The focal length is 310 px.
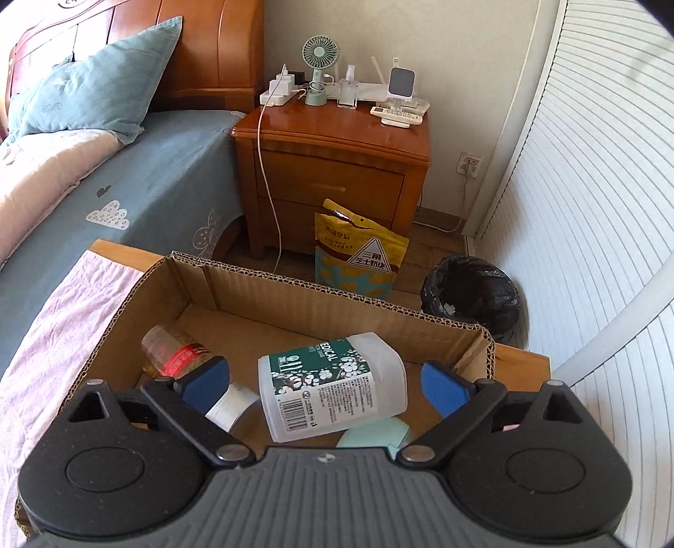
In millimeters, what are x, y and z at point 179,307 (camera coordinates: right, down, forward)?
(-127, 16, 251)

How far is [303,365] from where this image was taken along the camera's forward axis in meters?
0.186

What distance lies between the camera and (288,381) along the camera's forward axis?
17.3 cm

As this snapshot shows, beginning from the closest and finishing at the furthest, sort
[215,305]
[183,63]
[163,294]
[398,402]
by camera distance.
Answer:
[398,402], [163,294], [215,305], [183,63]

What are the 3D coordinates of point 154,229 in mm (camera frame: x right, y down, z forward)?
(-336, -117, 542)

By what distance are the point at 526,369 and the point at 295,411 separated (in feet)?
0.742

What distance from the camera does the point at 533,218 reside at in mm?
697

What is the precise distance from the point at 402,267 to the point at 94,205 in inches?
37.17

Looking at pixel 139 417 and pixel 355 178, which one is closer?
pixel 139 417

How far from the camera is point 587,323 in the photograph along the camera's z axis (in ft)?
1.356

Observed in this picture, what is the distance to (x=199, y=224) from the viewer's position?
2.268ft

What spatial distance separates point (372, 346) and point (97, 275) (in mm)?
313

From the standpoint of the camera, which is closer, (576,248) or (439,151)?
(576,248)

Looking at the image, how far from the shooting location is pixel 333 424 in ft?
0.537

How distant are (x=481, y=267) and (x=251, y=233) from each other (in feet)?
2.184

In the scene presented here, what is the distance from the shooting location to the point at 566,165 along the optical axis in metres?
0.534

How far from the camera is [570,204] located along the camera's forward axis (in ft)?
1.697

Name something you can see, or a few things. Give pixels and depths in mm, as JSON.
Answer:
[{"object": "white bottle", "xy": [332, 392], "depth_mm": 164}]
